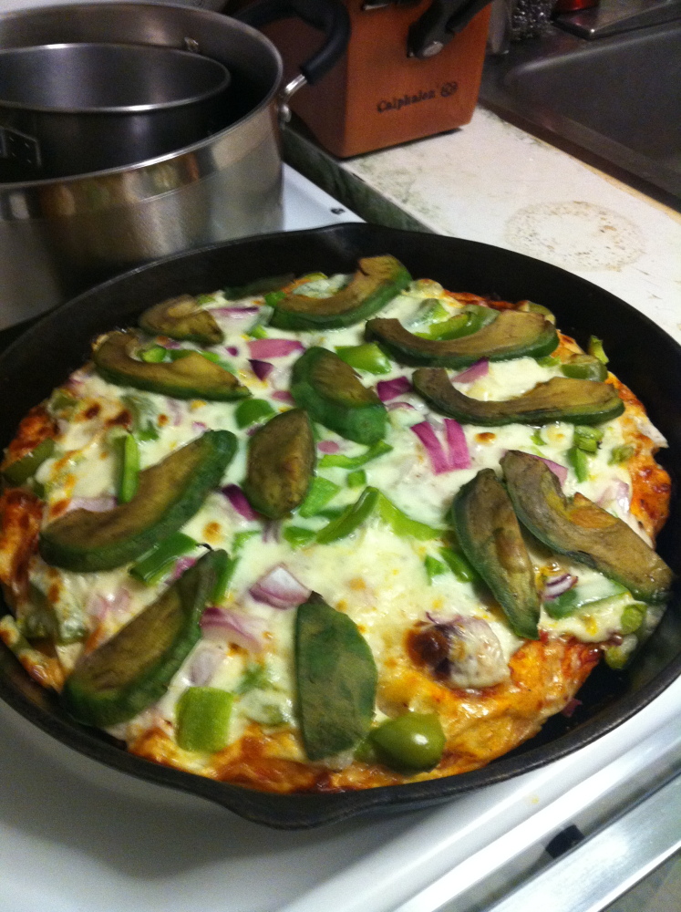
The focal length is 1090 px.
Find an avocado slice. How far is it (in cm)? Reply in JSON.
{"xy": [523, 406], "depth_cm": 48.5}
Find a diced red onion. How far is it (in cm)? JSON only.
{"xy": [233, 627], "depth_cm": 41.3}
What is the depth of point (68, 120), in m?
0.557
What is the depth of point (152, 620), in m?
0.412
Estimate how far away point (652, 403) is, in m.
0.525
